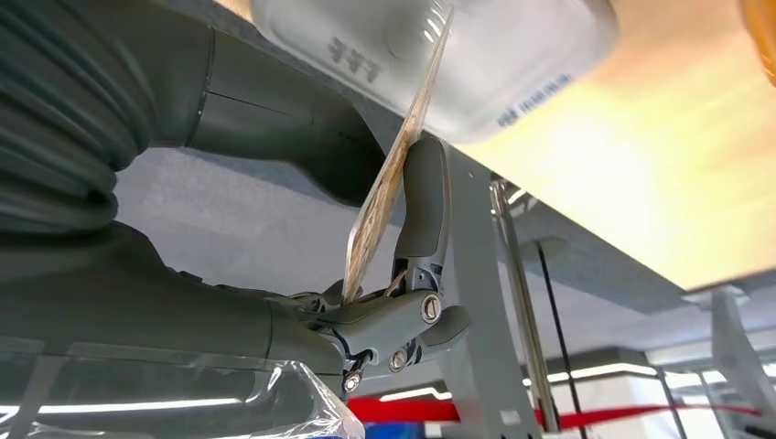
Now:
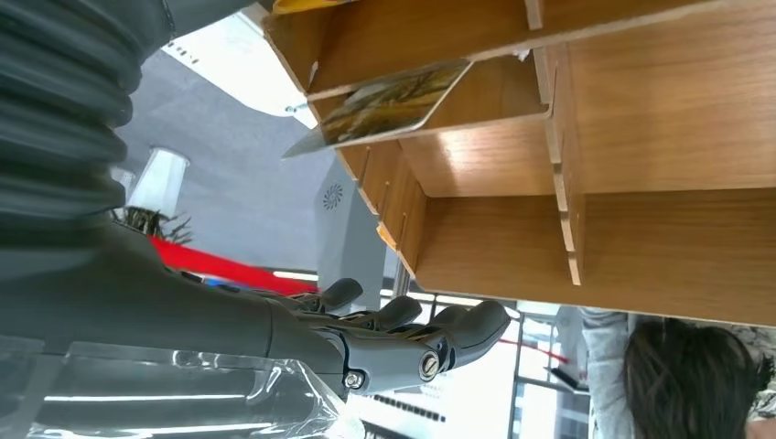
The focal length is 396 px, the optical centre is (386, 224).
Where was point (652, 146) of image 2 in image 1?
out of view
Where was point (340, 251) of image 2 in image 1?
[466, 350]
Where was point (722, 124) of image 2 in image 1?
out of view
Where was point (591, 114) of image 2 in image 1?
out of view
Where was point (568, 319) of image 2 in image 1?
[732, 358]
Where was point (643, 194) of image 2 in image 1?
out of view
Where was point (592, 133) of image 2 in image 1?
out of view
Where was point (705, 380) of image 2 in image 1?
out of view
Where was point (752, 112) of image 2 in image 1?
out of view
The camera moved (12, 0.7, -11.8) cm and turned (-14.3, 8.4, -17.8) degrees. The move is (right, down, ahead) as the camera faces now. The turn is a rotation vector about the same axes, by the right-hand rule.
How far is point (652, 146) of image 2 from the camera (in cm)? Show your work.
In image 1: out of view, so can't triangulate
Estimated depth ≈ 17.0 cm
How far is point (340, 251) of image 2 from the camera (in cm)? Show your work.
In image 1: (466, 350)
Lens distortion: small
With the camera's turn undone = (466, 350) rotated by (14.3, -8.4, 17.8) degrees = (380, 256)
Shift in x = 380 - 340 = 40 px
Pixels from centre = 380 - 386 = -6 px
Depth = (focal length · move right - pixels from centre · move ahead) / shift = (396 · 12 - (-6) · (-11.8)) / 40 = (4752 - 70.8) / 40 = 4681.2 / 40 = 117.0 cm
